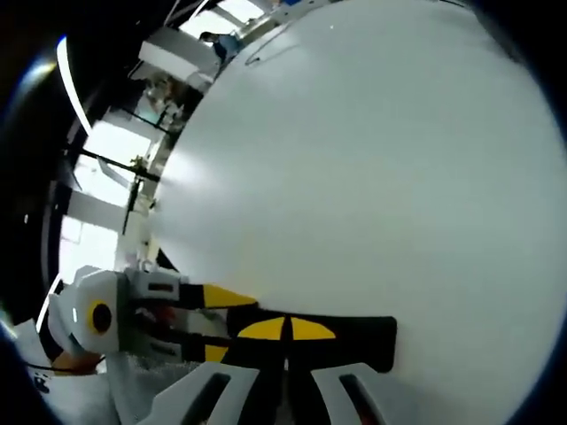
further back: the remote at <363, 341> or the surface at <217, 243>: The surface at <217, 243>
the surface at <127, 253> / the remote at <363, 341> distance: 3475 millimeters
depth reading for the surface at <402, 362>: 85 millimeters
distant one of the surface at <207, 209>, the surface at <127, 253>: The surface at <127, 253>
closer to camera (the surface at <306, 173> vs the surface at <132, 278>): The surface at <132, 278>
measured distance the surface at <217, 243> to the surface at <207, 209>: 76 millimeters
lens-to-surface at <259, 263> distance: 188 millimeters
